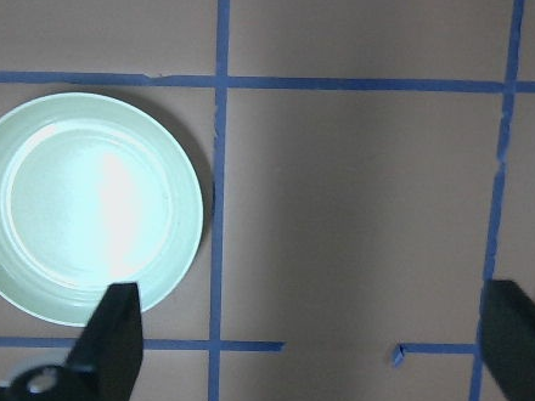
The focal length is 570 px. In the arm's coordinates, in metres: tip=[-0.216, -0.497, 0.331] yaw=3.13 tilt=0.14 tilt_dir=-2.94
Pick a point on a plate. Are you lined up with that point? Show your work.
Plate: at (82, 197)
Spot straight below the gripper: (238, 139)
Error right in the picture: about -0.133 m
Error up in the picture: about -0.044 m
Picture right, in the arm's axes = (cos(yaw), sin(yaw)) = (cos(3.13), sin(3.13)) = (-1.000, 0.012)
Picture up, in the arm's axes = (-sin(yaw), cos(yaw)) = (-0.012, -1.000)
Move = error right * picture right + error up * picture up = -0.133 * (-1.000, 0.012) + (-0.044) * (-0.012, -1.000) = (0.134, 0.042) m
Goal = tip + move = (-0.216, -0.497) + (0.134, 0.042) = (-0.082, -0.455) m
Length of the move = sqrt(0.134^2 + 0.042^2) = 0.140 m
Lined up (within 0.02 m)? 0.140 >= 0.02, so no
